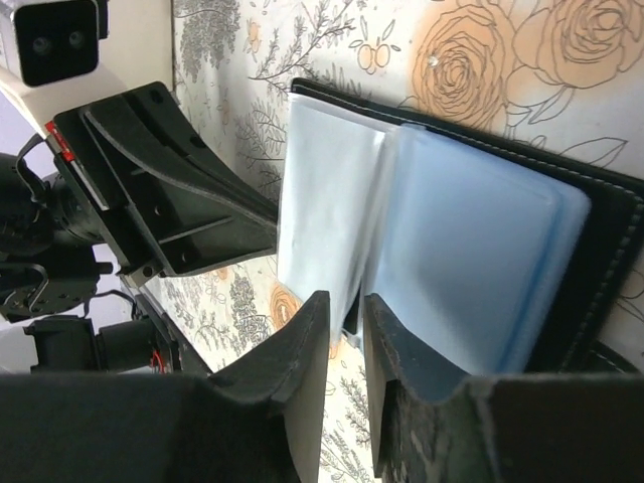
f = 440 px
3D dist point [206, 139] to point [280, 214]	15.6 cm
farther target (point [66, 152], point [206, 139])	point [206, 139]
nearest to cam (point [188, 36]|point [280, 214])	point [280, 214]
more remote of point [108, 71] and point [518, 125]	point [108, 71]
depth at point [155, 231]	23.9 cm
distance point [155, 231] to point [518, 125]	19.0 cm
